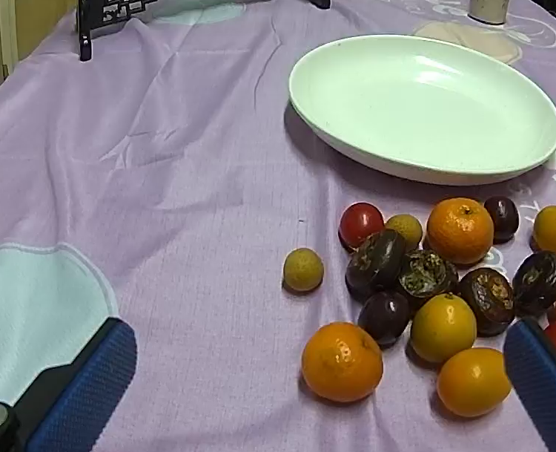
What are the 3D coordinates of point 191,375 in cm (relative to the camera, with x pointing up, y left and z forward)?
(-8.0, 4.7, 23.3)

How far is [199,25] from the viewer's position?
60.9 cm

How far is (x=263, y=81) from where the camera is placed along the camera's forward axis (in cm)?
46.2

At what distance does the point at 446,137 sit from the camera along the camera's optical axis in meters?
0.377

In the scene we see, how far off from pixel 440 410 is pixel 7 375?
237mm

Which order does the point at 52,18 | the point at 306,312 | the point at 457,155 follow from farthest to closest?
the point at 52,18 > the point at 457,155 > the point at 306,312

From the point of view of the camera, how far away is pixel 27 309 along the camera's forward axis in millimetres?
255

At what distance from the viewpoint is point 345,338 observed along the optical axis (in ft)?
0.689

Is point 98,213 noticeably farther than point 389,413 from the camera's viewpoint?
Yes

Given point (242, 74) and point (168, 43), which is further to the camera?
point (168, 43)

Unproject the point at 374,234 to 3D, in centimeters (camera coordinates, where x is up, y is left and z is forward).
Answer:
(-0.5, -5.6, 26.3)

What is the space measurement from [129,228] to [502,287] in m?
0.246

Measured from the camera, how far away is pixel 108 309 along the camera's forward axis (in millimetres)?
251

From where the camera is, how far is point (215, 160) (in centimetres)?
36.5

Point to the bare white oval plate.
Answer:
[534, 158]

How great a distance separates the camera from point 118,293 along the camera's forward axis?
0.863ft

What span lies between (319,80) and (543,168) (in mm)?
229

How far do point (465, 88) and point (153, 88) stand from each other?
13.09 inches
